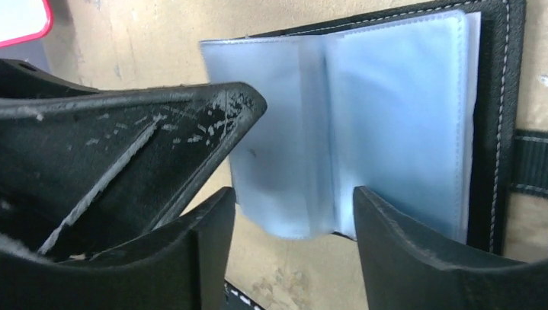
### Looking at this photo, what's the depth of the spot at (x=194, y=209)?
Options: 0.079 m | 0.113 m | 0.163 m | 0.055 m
0.113 m

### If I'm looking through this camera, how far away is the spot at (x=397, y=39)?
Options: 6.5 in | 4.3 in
4.3 in

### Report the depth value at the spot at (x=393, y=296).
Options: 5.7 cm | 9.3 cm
9.3 cm

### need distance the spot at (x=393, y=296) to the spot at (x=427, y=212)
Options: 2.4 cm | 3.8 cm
3.8 cm

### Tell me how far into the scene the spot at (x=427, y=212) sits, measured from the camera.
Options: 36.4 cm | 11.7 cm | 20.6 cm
11.7 cm

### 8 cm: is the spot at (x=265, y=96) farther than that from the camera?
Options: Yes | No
Yes

